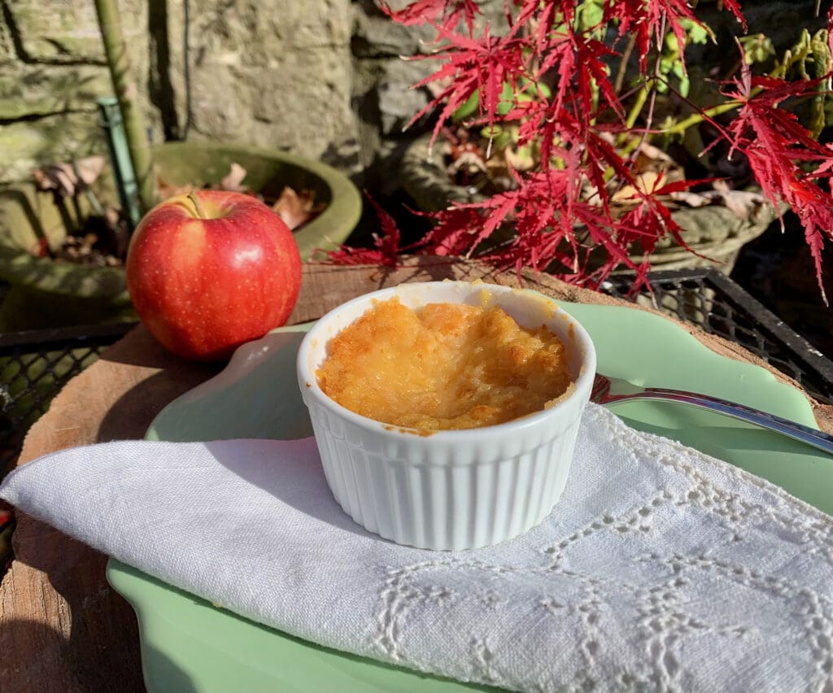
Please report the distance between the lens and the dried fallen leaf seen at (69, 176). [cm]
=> Maybe 61.5 cm.
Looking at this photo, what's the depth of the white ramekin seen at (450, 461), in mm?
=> 328 mm from the camera.
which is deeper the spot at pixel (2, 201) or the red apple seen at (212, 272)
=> The spot at pixel (2, 201) is the farther one.
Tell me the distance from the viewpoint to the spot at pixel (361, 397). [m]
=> The camera is 0.344 m from the spot at pixel (361, 397).
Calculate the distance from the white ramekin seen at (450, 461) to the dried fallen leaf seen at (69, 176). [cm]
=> Looks like 39.2 cm.
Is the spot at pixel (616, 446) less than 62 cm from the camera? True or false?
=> True.
